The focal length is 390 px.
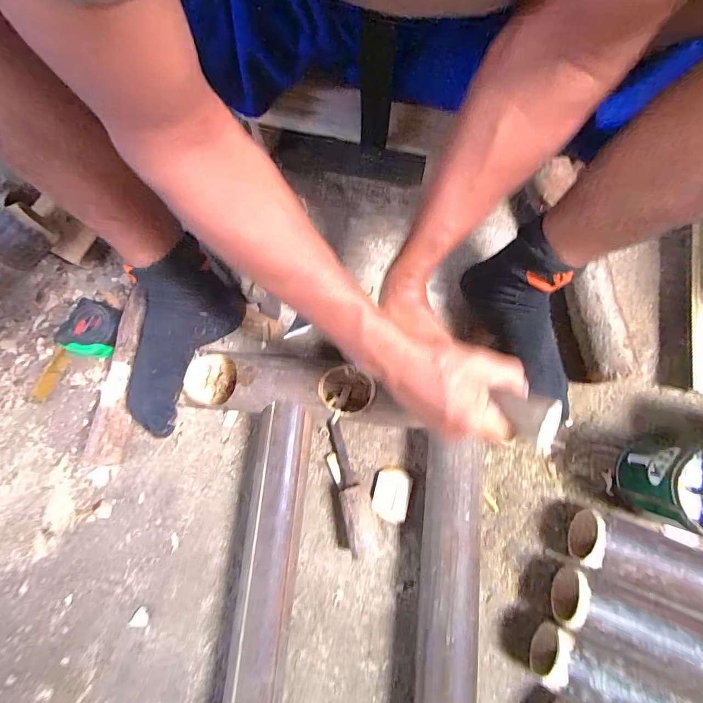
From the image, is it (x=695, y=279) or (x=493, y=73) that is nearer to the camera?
(x=493, y=73)

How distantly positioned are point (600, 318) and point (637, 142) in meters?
0.235

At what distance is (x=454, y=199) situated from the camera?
33.9cm

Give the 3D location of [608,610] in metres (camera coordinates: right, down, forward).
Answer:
(0.268, 0.269, 0.406)

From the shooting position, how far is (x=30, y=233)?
512mm

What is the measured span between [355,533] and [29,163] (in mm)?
477

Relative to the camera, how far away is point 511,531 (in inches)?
19.12

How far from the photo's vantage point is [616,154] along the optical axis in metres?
0.317

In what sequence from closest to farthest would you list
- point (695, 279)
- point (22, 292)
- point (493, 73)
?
point (493, 73)
point (695, 279)
point (22, 292)

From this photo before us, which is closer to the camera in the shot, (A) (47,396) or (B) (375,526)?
(B) (375,526)

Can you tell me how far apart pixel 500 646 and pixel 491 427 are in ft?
1.069

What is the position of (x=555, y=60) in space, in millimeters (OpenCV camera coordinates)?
(137, -196, 262)

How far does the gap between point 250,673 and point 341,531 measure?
167 millimetres

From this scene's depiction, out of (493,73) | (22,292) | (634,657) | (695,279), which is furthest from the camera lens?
(22,292)

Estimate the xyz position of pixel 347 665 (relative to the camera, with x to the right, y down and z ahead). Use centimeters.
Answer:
(-0.5, 37.0, 45.9)

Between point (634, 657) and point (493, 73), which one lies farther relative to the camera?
point (634, 657)

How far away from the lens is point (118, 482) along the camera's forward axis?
518 millimetres

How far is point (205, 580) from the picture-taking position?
1.595 feet

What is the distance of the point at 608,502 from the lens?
0.481 metres

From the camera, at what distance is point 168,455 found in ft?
1.703

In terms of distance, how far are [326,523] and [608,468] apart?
1.195ft

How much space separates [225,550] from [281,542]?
101 mm

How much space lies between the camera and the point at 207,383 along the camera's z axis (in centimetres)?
52.2
